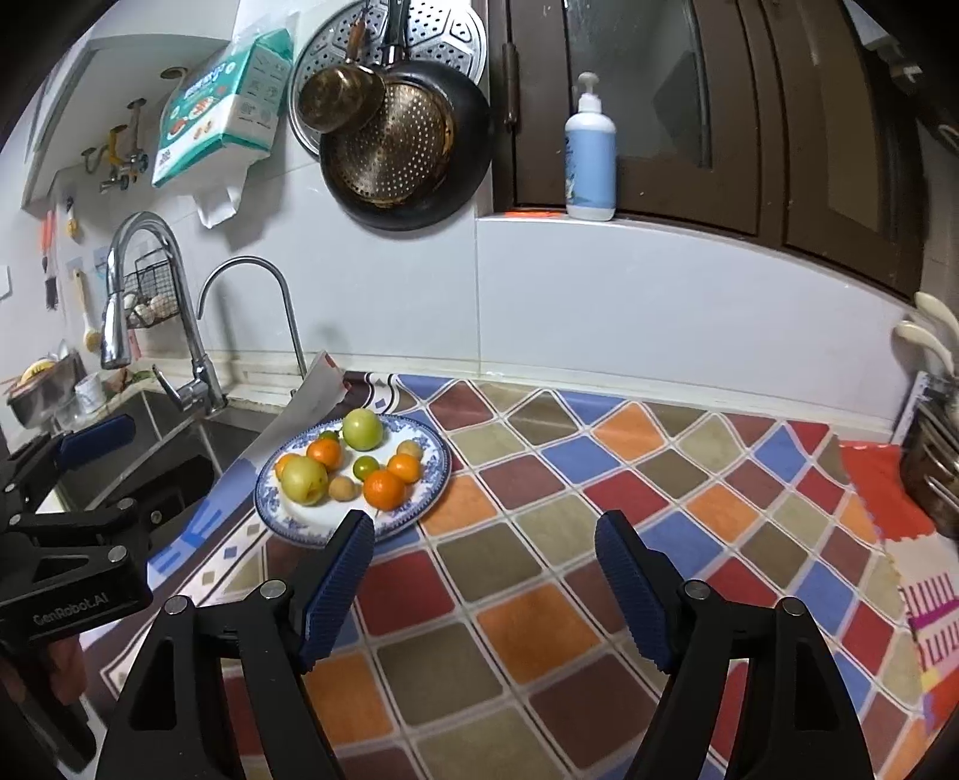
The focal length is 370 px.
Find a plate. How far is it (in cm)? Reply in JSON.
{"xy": [301, 524], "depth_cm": 31.0}
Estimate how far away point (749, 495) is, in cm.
32.6
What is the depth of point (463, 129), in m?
0.308
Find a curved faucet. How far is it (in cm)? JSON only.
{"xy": [241, 258], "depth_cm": 34.2}
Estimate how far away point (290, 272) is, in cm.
48.8
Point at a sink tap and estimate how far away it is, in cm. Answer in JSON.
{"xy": [204, 391], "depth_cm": 52.3}
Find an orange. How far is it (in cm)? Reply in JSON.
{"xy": [384, 491], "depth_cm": 32.4}
